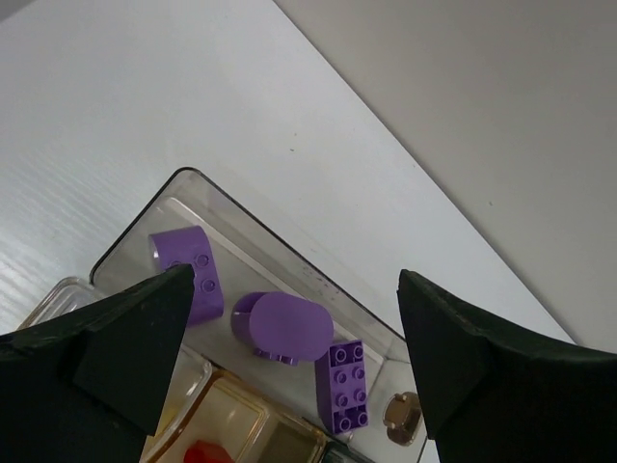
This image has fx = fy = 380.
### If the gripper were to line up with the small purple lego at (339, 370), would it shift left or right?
From what I can see, right.

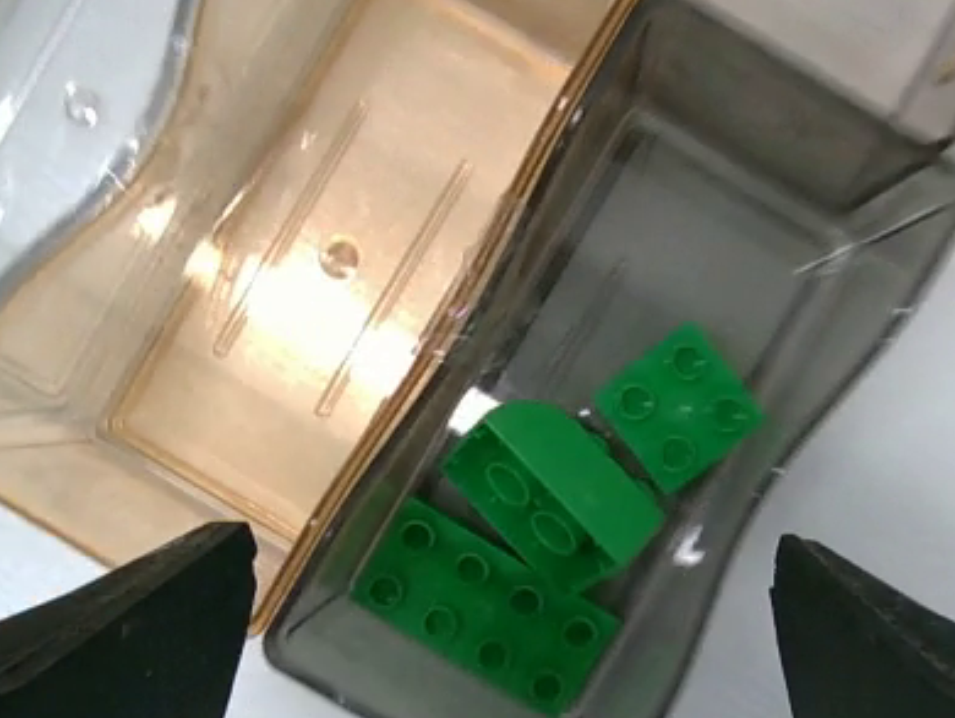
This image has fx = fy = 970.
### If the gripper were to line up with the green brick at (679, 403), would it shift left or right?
From what I can see, right.

